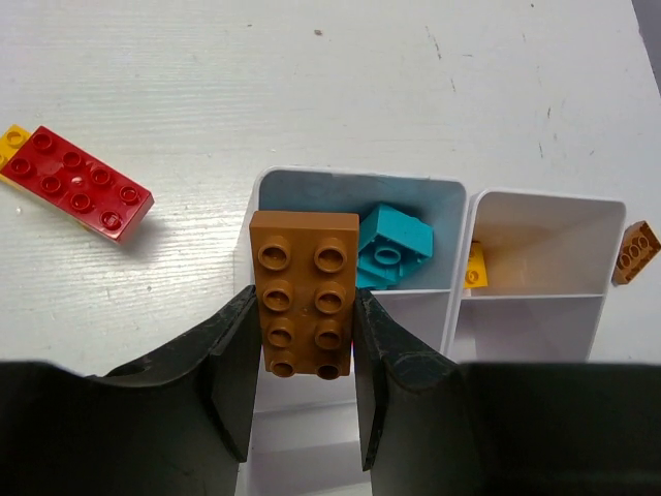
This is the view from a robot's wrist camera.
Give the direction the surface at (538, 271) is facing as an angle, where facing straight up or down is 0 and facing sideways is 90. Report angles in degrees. 88°
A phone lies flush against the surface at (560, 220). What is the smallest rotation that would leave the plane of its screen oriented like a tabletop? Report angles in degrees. 90°
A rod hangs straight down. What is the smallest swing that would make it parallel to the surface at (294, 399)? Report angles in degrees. 88°
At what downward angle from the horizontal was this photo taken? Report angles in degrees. 69°
